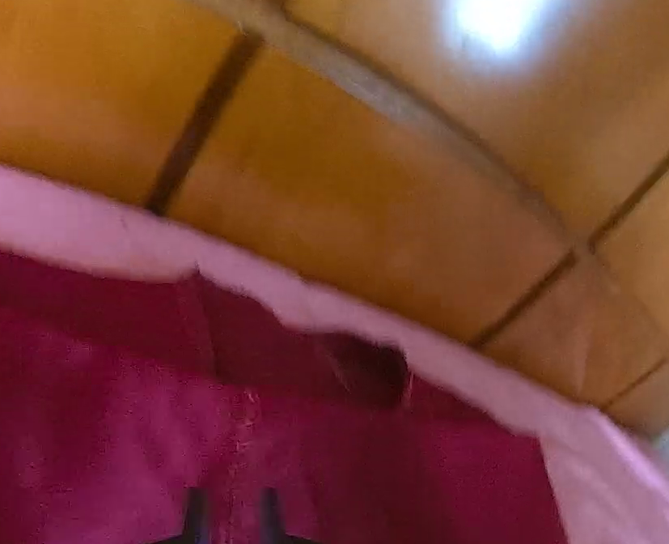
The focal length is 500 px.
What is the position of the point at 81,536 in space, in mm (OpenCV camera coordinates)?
(-68, 71, 109)

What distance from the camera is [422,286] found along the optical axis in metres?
0.479

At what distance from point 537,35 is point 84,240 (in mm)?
347

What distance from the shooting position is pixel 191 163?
344 mm

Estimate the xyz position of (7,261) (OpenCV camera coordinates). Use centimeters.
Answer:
(-14.9, -1.2, 19.6)

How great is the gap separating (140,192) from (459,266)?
0.962 ft

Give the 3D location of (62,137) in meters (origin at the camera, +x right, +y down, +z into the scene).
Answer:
(-0.179, -0.102, 0.300)

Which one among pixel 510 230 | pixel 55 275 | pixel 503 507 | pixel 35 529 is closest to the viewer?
pixel 35 529

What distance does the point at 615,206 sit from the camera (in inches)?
17.96

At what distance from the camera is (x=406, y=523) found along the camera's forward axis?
0.665ft

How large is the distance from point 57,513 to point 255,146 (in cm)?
28.7

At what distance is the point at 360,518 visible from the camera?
0.186 m

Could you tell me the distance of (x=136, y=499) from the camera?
0.422 feet

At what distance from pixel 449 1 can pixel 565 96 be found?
0.432 feet

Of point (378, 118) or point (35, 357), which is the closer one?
point (35, 357)

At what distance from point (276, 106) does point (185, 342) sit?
7.43 inches

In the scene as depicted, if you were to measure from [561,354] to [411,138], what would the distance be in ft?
1.273

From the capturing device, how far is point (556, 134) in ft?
1.291

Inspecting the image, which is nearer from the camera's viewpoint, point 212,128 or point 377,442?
point 377,442

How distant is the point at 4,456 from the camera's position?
11.1 centimetres

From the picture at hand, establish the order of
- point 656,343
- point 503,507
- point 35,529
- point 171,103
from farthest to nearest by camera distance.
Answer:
point 656,343 > point 171,103 > point 503,507 > point 35,529

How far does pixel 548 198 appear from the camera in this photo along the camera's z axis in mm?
440

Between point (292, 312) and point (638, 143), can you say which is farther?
point (638, 143)
